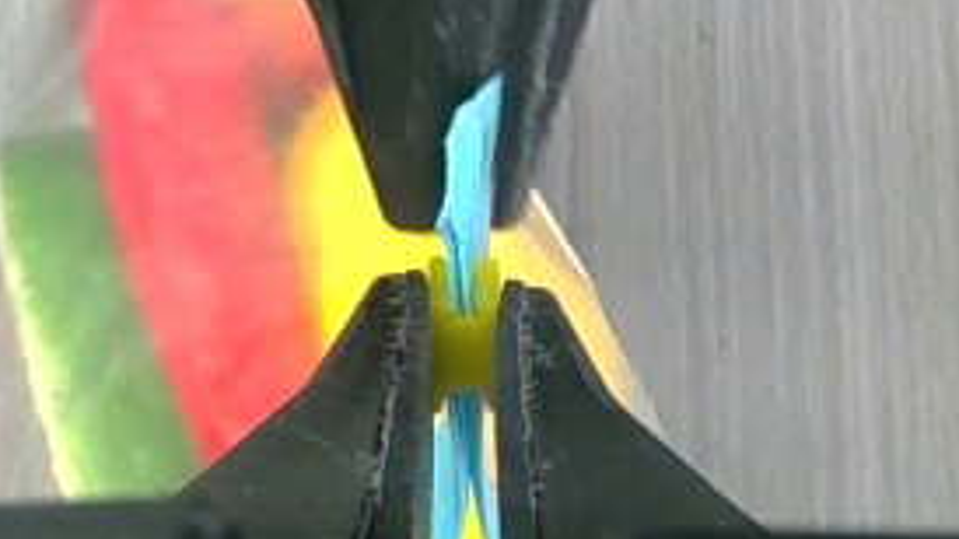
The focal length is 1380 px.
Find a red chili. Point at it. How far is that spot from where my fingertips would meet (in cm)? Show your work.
Where the fingertips would meet: pixel (469, 325), depth ~ 14.9 cm
Red chili: pixel (190, 169), depth ~ 25.7 cm
Ahead = object depth - fingertip depth = 25.7 - 14.9 = 10.8 cm
Right of the fingertips ~ -5.4 cm
Down from the fingertips ~ -1.6 cm
Straight-line distance = sqrt(ahead**2 + right**2 + down**2) = sqrt(10.8**2 + (-5.4)**2 + (-1.6)**2) = 12.2 cm
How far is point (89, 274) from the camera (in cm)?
25.3
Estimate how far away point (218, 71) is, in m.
0.265
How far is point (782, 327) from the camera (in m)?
0.450
